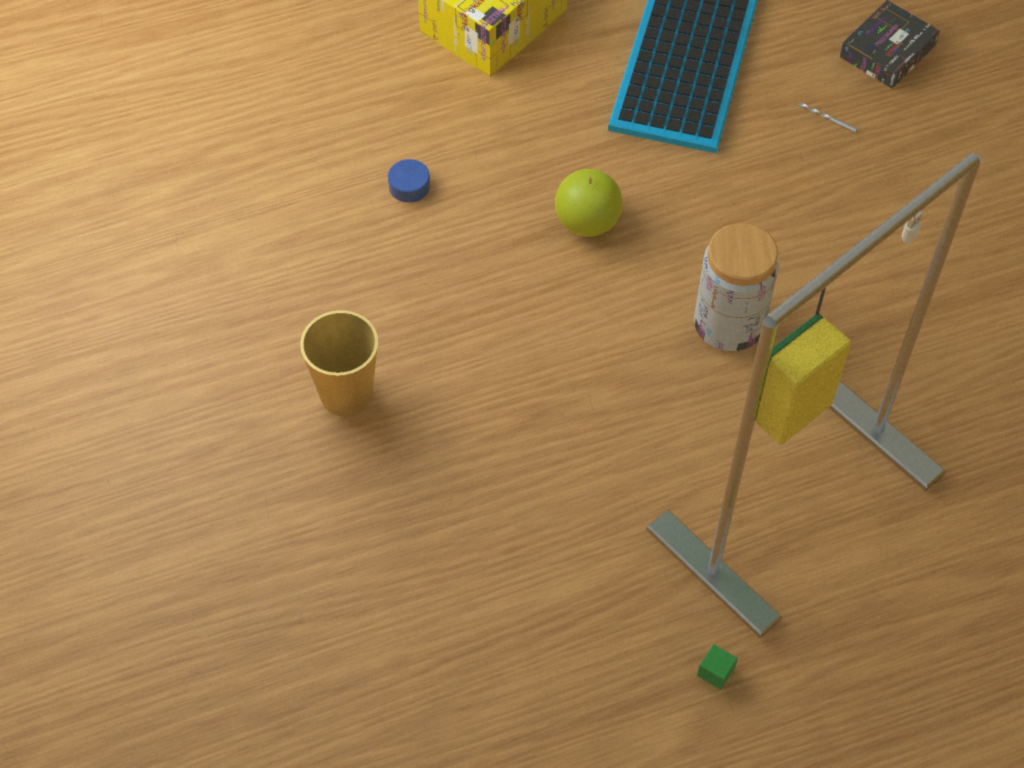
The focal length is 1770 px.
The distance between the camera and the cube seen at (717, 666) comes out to 1.68 meters.
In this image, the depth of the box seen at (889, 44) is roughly 2.10 meters.
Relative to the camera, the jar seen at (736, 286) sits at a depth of 1.80 meters.
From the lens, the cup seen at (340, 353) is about 1.86 meters away.
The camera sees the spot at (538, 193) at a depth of 2.02 meters.
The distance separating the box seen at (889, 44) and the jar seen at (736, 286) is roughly 0.48 meters.
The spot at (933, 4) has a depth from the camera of 2.18 meters.
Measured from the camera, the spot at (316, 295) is 1.94 meters away.
